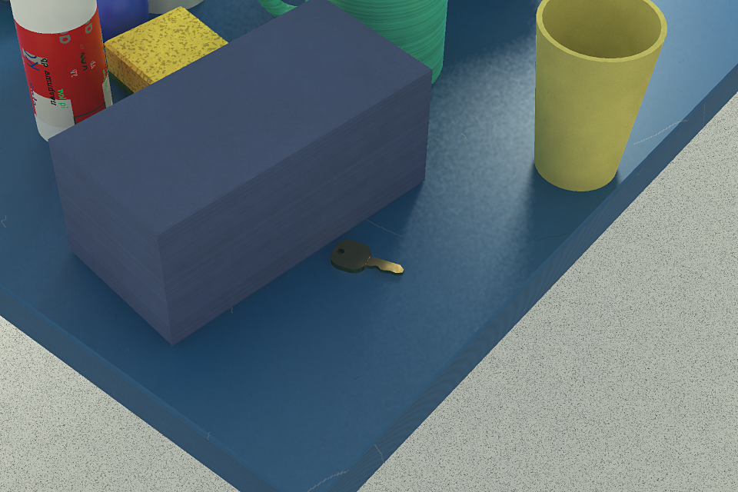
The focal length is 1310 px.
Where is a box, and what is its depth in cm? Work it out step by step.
Pixel: (242, 164)
Edge pixels: (82, 260), (403, 50)
Size in the image = √((403 − 82)² + (260 − 50)²) = 384 px
Actual size ≈ 20.1 cm
Depth = focal length × actual size ÷ size in the image = 1310 × 20.1 ÷ 384 = 68.6 cm
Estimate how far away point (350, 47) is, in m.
0.694
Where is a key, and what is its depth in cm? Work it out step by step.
Pixel: (360, 259)
Edge pixels: (332, 251), (403, 271)
Size in the image = √((403 − 332)² + (271 − 251)²) = 74 px
Actual size ≈ 3.9 cm
Depth = focal length × actual size ÷ size in the image = 1310 × 3.9 ÷ 74 = 69.0 cm
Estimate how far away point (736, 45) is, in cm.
83.3
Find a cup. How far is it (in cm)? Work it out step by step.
Pixel: (590, 88)
Edge pixels: (535, 94), (643, 96)
Size in the image = √((643 − 535)² + (96 − 94)²) = 108 px
Actual size ≈ 5.7 cm
Depth = focal length × actual size ÷ size in the image = 1310 × 5.7 ÷ 108 = 69.1 cm
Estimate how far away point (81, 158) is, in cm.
63.0
